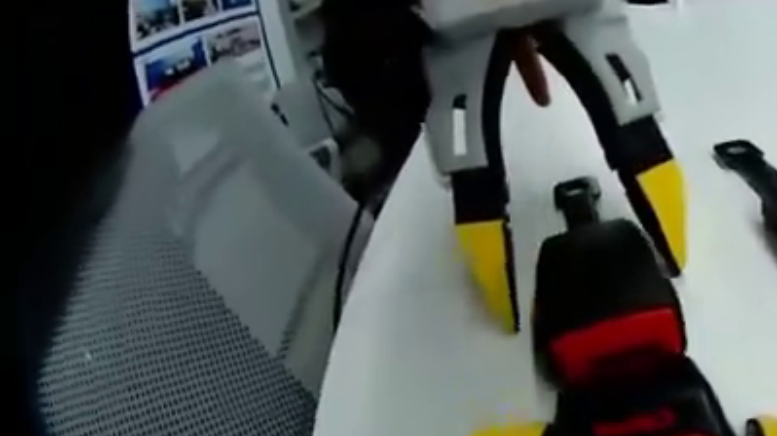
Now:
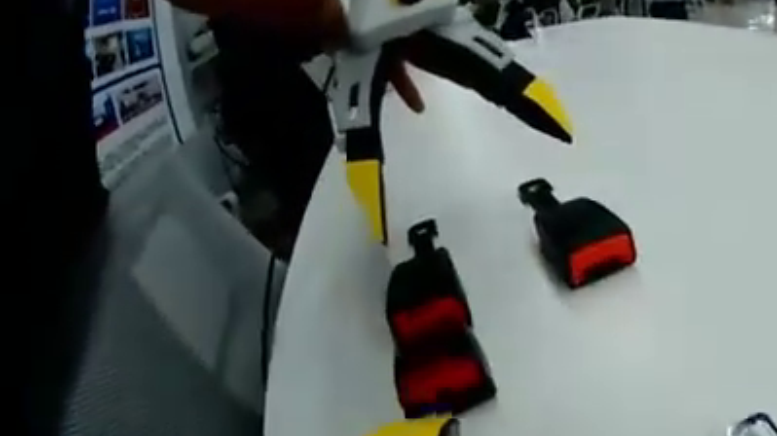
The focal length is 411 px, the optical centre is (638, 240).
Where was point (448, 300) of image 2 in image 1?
[651, 315]
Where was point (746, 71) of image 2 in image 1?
out of view
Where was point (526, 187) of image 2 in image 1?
[725, 148]
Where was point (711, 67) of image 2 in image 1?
out of view
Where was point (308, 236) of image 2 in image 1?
[409, 185]
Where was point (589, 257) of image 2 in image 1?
out of view
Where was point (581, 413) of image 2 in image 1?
out of view
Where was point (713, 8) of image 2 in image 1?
out of view
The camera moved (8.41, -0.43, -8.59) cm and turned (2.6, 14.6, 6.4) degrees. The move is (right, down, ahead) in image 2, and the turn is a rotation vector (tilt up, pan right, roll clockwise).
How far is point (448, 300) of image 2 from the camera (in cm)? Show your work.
Match in image 1: (651, 315)
Lens distortion: too large to triangulate
Estimated depth ~ 21.5 cm
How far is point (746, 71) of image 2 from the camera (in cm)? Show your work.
Match in image 1: out of view, so can't triangulate
Estimated depth ~ 69.7 cm
